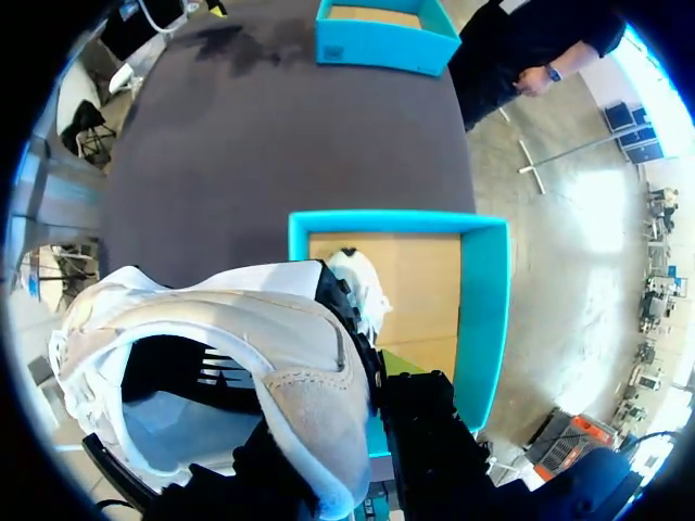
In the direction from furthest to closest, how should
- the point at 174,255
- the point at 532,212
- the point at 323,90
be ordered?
the point at 532,212 > the point at 323,90 > the point at 174,255

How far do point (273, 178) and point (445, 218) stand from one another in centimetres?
30.2

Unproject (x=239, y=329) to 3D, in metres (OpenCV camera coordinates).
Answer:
(-0.042, 0.021, 0.068)

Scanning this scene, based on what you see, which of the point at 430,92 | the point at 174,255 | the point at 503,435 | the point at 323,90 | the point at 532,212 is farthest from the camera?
the point at 503,435

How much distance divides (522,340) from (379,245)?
1703mm

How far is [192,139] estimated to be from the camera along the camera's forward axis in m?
0.338

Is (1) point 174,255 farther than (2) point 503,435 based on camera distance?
No

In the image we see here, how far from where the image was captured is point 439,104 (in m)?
0.409

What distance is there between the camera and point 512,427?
1479 millimetres

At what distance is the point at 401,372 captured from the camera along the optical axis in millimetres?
93

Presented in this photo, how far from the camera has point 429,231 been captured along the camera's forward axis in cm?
39.8

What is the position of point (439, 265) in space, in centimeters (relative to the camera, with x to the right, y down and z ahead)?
(14.3, -0.3, 41.2)

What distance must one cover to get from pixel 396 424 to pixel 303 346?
0.137 ft

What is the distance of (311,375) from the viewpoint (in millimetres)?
62

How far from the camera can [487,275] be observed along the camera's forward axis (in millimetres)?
336

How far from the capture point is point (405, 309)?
1.339 ft

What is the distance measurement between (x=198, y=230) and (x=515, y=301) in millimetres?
1764

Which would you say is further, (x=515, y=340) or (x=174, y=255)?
(x=515, y=340)

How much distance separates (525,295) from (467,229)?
1.470 metres

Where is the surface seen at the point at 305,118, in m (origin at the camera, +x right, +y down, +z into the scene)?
(-0.113, -0.292, 0.373)

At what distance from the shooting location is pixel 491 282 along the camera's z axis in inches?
12.79

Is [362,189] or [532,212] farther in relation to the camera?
[532,212]

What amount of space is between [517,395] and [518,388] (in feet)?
0.303
